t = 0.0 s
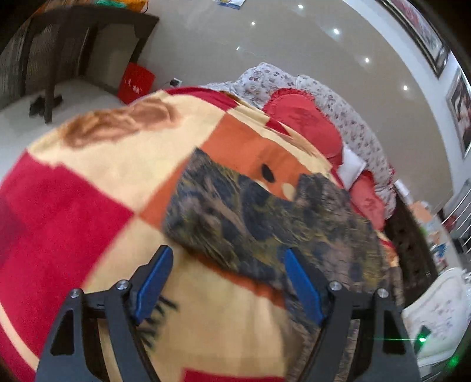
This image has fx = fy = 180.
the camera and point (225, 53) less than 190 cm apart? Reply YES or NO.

YES

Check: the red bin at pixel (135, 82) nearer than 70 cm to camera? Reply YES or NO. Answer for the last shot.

NO

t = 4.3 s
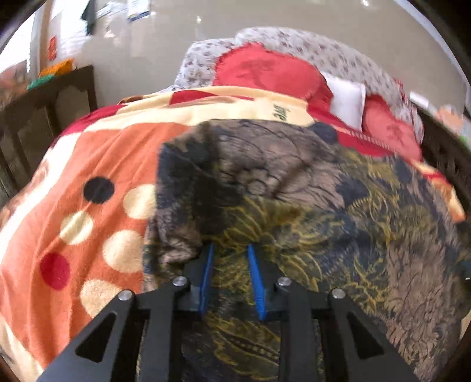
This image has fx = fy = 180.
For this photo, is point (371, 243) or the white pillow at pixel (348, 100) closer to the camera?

Point (371, 243)

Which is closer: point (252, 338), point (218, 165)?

Point (252, 338)

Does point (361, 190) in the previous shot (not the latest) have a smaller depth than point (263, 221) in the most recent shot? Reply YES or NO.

NO

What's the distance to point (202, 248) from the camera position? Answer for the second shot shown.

10.4 cm

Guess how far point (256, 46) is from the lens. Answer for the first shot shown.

83.4 cm

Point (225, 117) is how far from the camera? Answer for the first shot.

31.0 cm

